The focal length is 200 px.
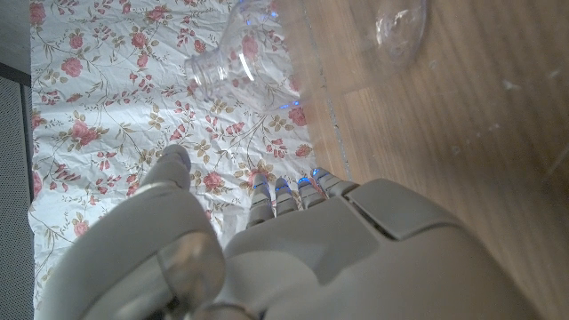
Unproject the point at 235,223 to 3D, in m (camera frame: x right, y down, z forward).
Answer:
(-0.117, 0.141, 0.518)

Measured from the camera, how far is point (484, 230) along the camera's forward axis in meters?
0.104

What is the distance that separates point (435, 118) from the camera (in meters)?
0.118

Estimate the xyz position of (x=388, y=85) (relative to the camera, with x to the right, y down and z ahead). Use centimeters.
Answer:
(8.5, -5.7, 15.5)

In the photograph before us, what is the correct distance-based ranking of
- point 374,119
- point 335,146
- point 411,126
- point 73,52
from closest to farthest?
point 411,126 → point 374,119 → point 335,146 → point 73,52

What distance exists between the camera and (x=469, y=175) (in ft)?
0.344

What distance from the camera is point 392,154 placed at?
0.173m

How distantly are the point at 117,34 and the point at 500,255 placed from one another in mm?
940

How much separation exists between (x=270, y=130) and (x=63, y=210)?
614 millimetres

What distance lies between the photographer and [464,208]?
11.3cm

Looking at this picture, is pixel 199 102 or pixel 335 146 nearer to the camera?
pixel 335 146

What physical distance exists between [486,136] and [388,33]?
0.090m

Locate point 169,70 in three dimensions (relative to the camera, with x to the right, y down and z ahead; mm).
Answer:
(-349, -272, 627)

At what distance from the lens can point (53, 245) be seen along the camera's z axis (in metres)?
0.556

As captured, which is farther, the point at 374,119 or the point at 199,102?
the point at 199,102

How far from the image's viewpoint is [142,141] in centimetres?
58.8

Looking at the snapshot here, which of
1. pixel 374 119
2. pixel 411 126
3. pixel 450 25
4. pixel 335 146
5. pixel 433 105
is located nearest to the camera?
pixel 450 25

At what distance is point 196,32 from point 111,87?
31.1 centimetres

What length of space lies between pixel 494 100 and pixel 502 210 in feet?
0.154

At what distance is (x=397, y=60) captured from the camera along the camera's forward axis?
0.456 feet

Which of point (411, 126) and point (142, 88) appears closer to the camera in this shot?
point (411, 126)

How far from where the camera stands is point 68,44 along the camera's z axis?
2.142ft

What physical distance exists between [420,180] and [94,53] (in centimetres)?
92.0
